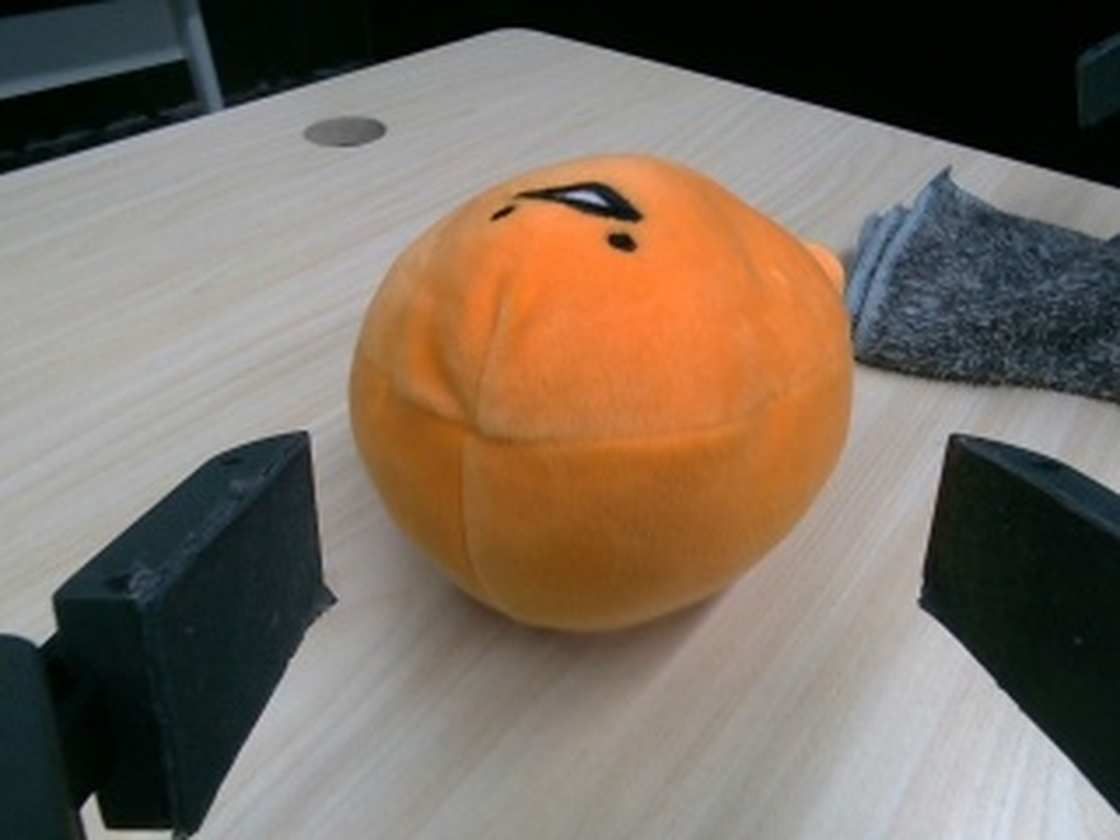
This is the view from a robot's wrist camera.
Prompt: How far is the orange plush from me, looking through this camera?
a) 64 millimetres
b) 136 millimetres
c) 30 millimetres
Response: b

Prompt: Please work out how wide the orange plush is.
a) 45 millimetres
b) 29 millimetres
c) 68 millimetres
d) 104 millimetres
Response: d

